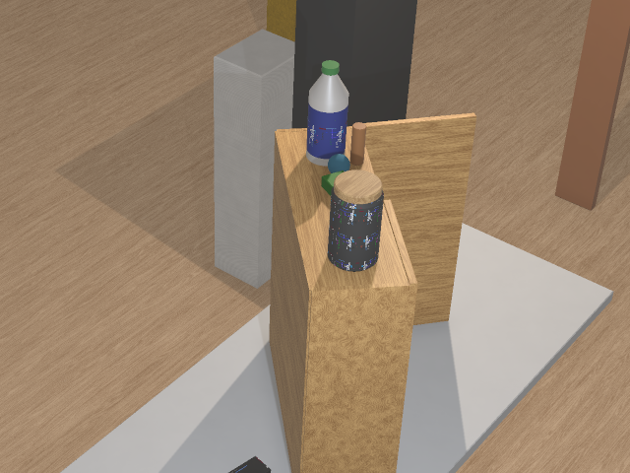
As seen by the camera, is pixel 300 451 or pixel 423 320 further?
pixel 423 320

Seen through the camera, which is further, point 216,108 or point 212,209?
point 212,209

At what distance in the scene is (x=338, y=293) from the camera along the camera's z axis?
205.1cm

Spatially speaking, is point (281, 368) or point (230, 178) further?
point (230, 178)

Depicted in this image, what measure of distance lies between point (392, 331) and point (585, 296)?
897 mm

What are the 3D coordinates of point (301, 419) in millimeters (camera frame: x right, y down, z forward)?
(-23, 313, 2231)

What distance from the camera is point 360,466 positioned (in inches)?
90.67

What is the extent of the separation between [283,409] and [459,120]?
646mm

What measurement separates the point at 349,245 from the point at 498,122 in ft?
10.29

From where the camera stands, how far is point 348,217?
6.609 ft

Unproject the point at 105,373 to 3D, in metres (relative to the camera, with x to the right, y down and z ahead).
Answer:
(-0.621, 0.408, 3.863)

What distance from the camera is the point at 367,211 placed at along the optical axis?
2.01 meters

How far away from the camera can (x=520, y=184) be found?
474.3 centimetres

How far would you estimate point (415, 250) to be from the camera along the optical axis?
2.65 meters

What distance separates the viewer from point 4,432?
365.8 cm

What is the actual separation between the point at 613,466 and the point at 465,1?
9.254 feet

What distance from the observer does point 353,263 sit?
206.7 cm
